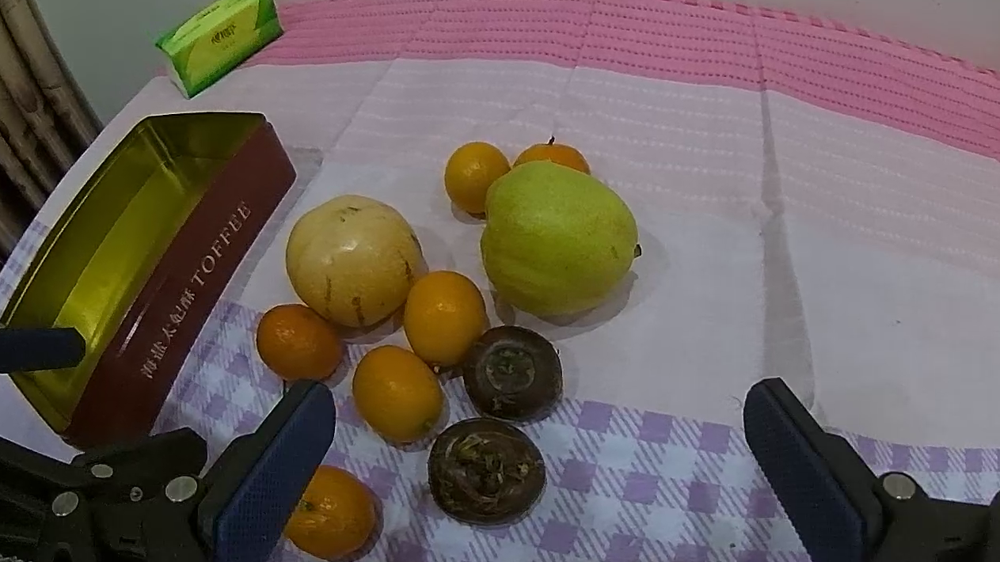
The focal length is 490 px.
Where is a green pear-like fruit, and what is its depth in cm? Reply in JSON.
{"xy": [557, 238], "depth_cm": 17.8}
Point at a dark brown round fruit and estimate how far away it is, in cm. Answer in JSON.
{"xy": [513, 377], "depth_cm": 18.0}
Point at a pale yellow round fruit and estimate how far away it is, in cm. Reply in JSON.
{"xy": [355, 260], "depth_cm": 19.3}
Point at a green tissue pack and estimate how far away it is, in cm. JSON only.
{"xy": [201, 49], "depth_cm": 38.1}
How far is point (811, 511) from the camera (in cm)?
6.9
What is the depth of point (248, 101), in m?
0.372
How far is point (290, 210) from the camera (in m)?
0.276
